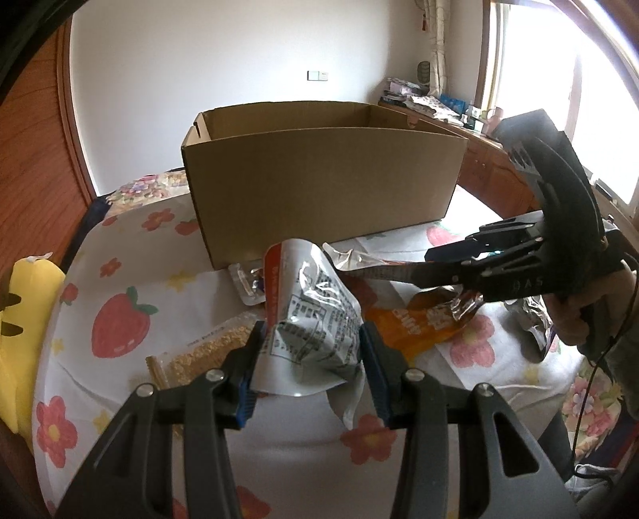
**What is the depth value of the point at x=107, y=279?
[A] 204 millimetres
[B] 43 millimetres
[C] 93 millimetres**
[A] 204 millimetres

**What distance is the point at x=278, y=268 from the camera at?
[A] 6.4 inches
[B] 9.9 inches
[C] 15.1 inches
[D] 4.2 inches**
[D] 4.2 inches

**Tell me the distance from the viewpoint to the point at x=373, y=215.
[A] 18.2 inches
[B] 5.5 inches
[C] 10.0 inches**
[C] 10.0 inches

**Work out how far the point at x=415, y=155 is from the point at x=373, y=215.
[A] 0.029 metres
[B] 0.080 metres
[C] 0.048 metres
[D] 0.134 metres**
[B] 0.080 metres

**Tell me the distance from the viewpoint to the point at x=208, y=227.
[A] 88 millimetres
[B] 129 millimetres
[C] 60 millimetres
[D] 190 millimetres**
[D] 190 millimetres

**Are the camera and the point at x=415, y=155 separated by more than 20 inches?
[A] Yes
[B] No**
[B] No

